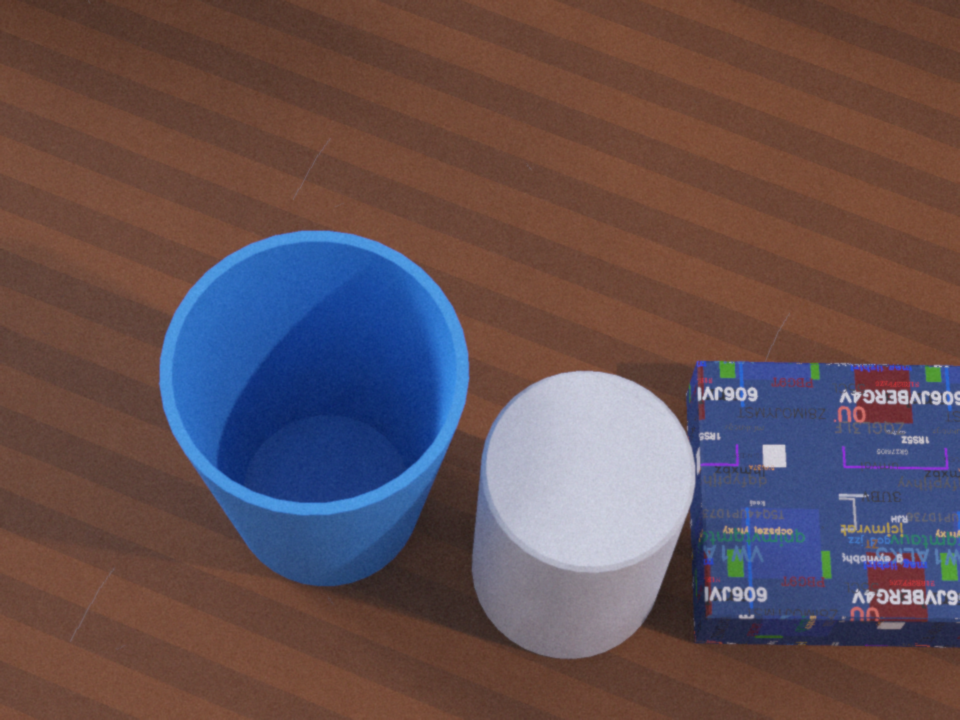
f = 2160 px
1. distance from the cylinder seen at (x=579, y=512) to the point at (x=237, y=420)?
11.5 cm.
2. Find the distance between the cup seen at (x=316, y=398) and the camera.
62.4 cm.
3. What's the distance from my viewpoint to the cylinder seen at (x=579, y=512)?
54.0 cm.
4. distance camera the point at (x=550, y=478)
54.4 cm.
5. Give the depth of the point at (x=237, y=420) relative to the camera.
60.4 cm.
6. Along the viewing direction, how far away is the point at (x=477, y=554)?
59.0 cm.
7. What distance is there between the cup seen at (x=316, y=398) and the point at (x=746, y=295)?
13.6 cm.
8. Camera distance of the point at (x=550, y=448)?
54.7 cm.
